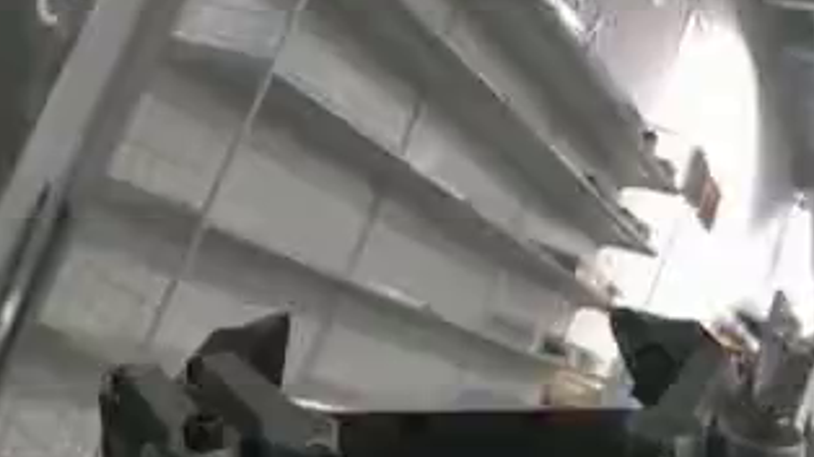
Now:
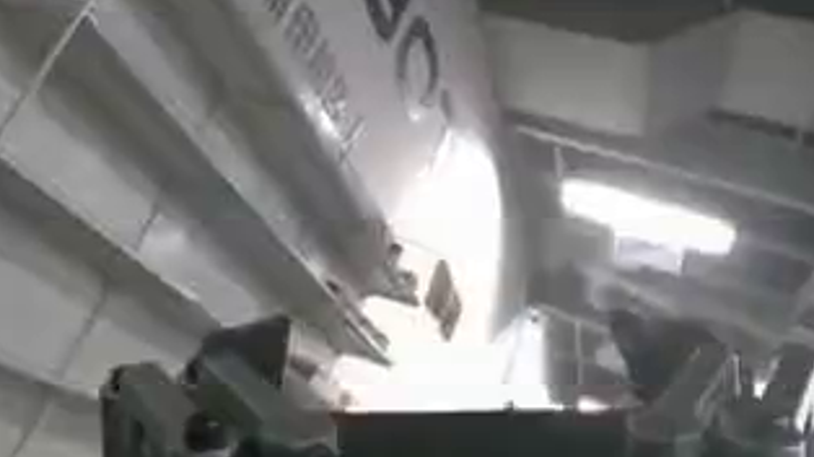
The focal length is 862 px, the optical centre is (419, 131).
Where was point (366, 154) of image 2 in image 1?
[611, 44]
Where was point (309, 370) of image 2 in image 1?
[571, 262]
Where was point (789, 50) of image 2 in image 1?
out of view
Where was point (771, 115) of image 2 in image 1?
out of view
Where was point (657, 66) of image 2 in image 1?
out of view
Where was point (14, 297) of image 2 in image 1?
[302, 205]
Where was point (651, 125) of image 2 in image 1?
out of view
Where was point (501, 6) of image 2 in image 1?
out of view
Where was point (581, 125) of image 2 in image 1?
out of view
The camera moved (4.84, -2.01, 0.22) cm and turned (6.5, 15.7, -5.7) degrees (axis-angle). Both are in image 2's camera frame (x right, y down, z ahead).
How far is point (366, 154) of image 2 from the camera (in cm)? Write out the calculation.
In image 1: (611, 44)
Lens distortion: small
Without the rotation = (611, 44) rotated by (-6.5, -15.7, 5.7) degrees = (374, 151)
Parallax in x = 374 − 366 = 8 px, too small to triangulate
Depth ≈ 429.4 cm
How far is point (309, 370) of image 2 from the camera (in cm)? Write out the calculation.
In image 1: (571, 262)
Lens distortion: small
Without the rotation = (571, 262) rotated by (-6.5, -15.7, 5.7) degrees = (315, 366)
Parallax in x = 315 − 309 = 6 px, too small to triangulate
Depth ≈ 441.0 cm
